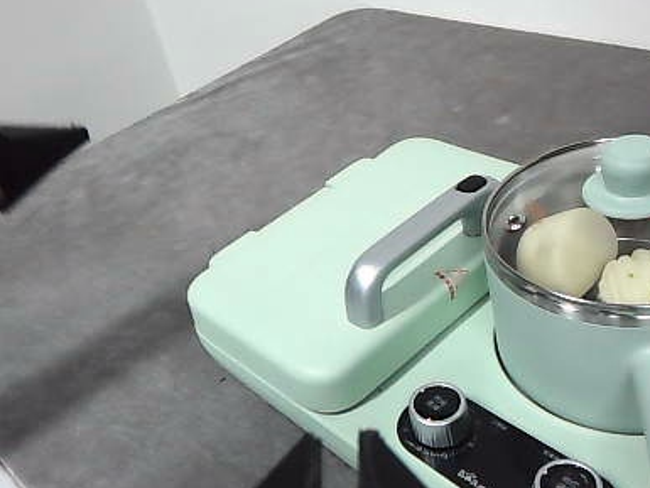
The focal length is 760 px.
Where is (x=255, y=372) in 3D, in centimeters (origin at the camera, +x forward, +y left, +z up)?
(49.8, 4.6, -8.5)

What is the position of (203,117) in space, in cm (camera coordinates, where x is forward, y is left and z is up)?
(96.8, 15.3, 15.9)

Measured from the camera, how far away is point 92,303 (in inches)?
27.48

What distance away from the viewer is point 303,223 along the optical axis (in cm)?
57.3

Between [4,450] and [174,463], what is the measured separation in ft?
0.472

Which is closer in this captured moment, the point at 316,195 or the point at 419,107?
the point at 316,195

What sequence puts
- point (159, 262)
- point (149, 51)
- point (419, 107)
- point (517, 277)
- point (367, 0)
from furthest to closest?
point (149, 51) > point (367, 0) > point (419, 107) > point (159, 262) > point (517, 277)

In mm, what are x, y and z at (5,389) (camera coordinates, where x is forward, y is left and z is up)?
(625, 261, -119)

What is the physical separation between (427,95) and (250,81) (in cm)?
26.2

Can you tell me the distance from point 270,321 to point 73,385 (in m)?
0.216

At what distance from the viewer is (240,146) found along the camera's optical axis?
0.887m

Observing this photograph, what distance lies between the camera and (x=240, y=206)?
0.779m

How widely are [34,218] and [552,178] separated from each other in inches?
23.64

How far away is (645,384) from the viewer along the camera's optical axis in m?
0.359

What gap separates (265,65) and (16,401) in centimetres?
61.1

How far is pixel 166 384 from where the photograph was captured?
591mm

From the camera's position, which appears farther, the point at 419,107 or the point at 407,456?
the point at 419,107

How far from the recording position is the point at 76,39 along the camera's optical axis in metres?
1.553

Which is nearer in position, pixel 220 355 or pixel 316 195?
pixel 220 355

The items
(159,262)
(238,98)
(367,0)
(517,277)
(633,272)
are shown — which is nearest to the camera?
(517,277)

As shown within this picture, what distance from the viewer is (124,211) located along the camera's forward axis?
2.684ft

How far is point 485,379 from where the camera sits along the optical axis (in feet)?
1.497

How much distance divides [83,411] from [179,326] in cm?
10.4
